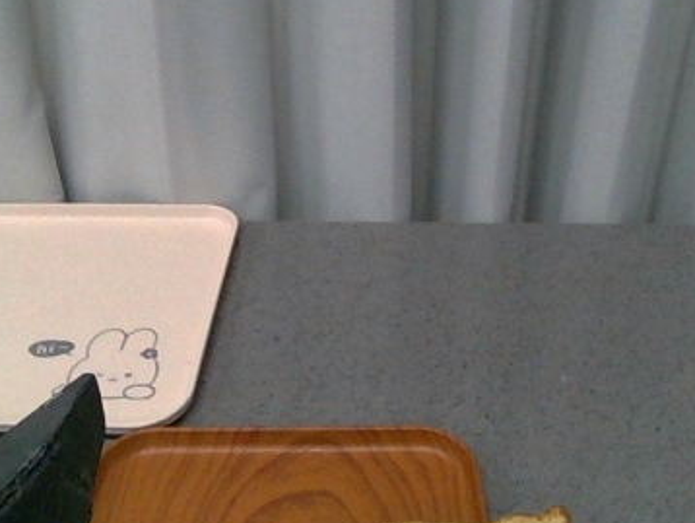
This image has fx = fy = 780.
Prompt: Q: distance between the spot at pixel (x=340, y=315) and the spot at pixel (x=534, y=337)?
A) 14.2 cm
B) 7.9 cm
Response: A)

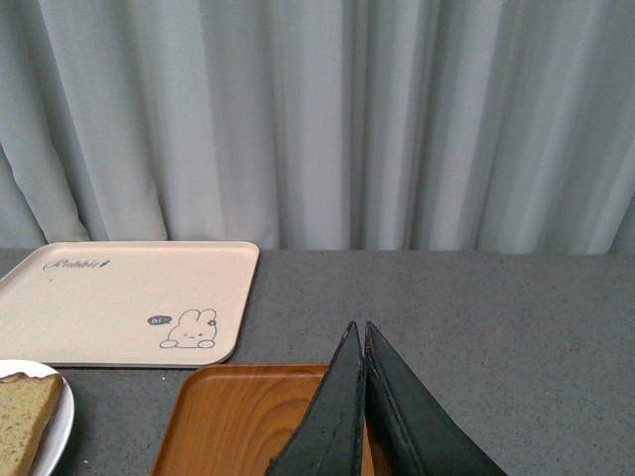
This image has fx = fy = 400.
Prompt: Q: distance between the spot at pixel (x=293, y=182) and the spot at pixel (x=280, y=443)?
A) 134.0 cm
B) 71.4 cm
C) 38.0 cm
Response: C)

